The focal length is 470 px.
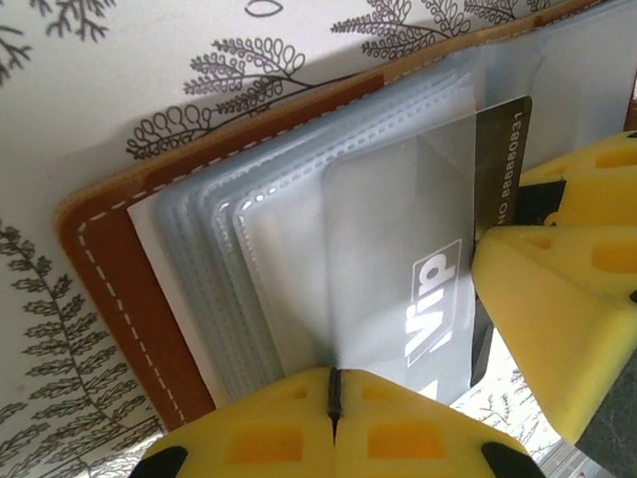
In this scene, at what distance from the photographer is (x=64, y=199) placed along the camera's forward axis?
0.064 m

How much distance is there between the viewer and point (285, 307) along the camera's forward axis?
0.263 feet

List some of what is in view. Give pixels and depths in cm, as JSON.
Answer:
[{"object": "card", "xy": [498, 161], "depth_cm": 9.9}]

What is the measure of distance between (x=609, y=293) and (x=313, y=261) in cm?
4.8

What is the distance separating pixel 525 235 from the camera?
9.5 cm

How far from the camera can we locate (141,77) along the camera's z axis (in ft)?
0.207

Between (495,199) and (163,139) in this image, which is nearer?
(163,139)

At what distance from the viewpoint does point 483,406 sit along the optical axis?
189mm

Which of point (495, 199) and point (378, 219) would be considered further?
point (495, 199)

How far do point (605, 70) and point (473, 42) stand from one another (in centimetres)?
4.8

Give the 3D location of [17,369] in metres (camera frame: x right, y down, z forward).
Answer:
(-0.044, 0.019, 0.070)

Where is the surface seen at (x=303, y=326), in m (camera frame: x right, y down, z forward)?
(-0.003, 0.016, 0.085)

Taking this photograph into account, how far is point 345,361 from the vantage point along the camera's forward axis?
0.096 m

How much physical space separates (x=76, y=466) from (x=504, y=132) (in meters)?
0.103

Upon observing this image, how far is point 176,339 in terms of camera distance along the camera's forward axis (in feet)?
0.255

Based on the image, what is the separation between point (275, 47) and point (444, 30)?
4.0cm

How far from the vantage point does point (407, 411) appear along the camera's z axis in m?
0.073
